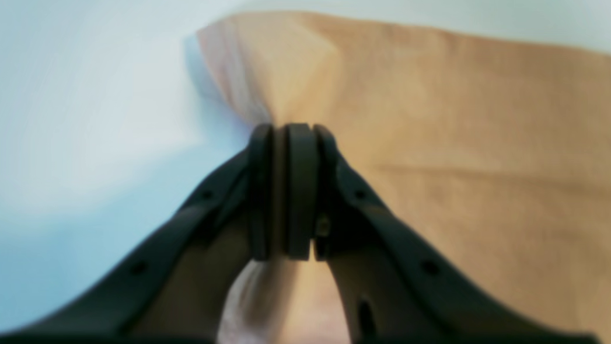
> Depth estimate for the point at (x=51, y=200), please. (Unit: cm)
roughly 12.8 centimetres
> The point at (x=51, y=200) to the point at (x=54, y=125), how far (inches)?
roughly 1.3 inches
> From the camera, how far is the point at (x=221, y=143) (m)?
roughly 0.141 metres
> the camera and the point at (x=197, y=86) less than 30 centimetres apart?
yes
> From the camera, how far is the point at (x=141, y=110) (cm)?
roughly 14.2 centimetres
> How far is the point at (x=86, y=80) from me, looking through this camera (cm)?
roughly 14.2 centimetres
